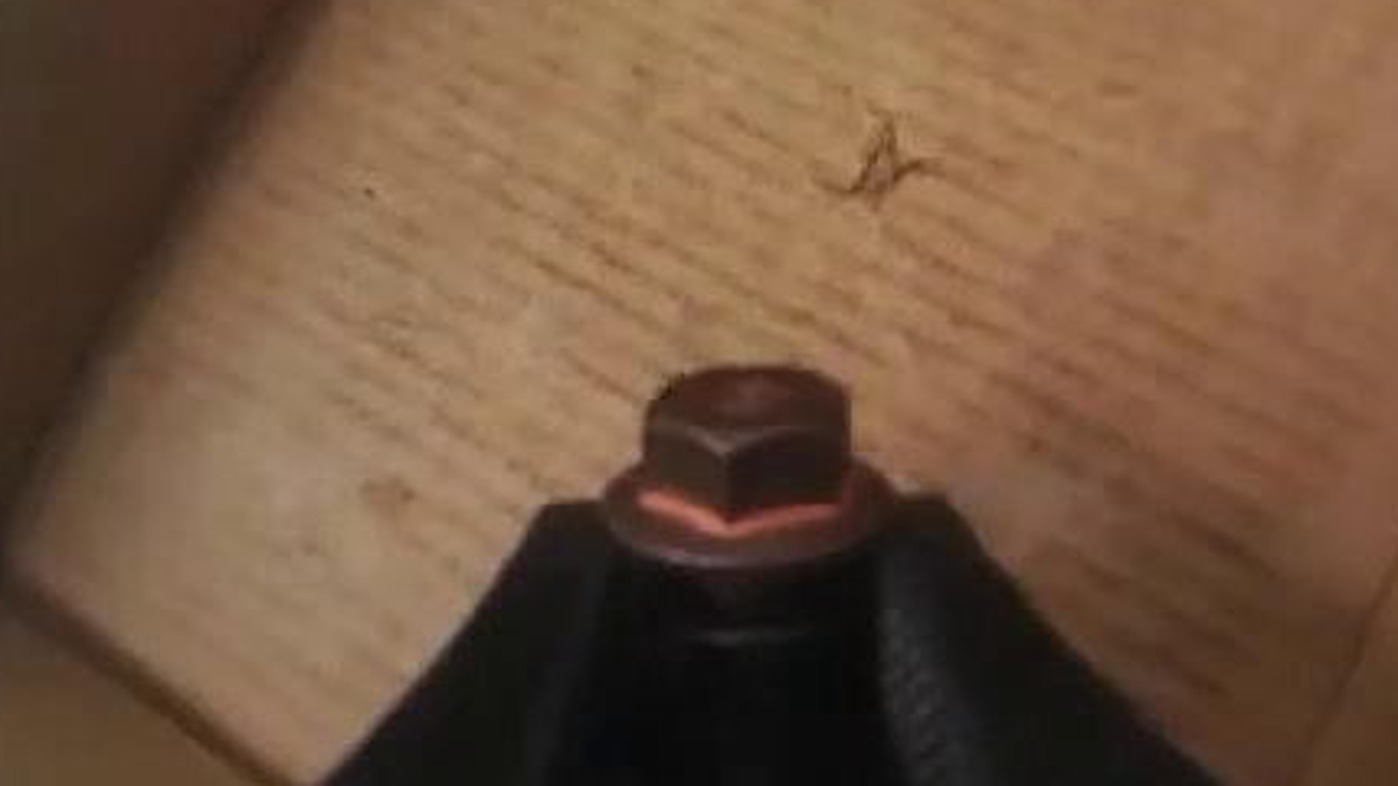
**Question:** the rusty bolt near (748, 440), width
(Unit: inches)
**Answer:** 0.5 inches.

